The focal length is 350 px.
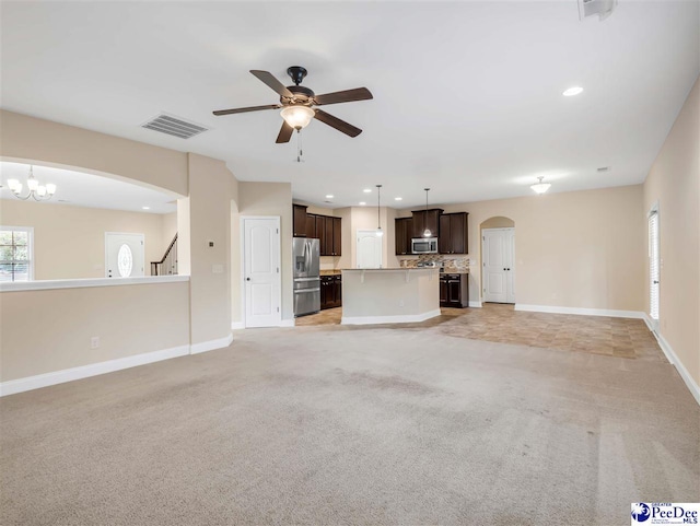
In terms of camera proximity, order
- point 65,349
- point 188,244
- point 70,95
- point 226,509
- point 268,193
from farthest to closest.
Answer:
point 268,193, point 188,244, point 65,349, point 70,95, point 226,509

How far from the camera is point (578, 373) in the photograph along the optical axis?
3756 mm

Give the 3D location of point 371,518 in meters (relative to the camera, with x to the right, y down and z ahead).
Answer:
(0.10, 1.24, 1.68)

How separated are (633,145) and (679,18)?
2.99m

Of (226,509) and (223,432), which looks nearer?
(226,509)

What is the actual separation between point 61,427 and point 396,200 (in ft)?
25.2

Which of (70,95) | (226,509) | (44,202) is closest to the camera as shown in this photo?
(226,509)

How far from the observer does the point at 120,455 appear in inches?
89.1

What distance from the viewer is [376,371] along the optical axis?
12.9 ft

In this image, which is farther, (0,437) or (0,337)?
(0,337)

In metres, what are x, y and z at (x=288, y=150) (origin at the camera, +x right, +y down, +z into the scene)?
(-0.85, -1.54, 4.74)

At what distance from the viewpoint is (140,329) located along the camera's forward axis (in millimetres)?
4379

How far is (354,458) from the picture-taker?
219 centimetres

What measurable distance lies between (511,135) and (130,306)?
16.9 feet

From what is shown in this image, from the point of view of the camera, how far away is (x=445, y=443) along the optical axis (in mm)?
2363

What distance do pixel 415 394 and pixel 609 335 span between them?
4.30 metres

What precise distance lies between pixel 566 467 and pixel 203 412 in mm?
2646

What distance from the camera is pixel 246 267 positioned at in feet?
21.4

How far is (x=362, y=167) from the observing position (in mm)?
5734

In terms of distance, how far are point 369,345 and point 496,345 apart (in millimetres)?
1845

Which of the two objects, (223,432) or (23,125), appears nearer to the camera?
(223,432)

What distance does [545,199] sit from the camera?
8.06 metres

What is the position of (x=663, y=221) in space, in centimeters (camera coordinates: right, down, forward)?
(418, -55, 461)
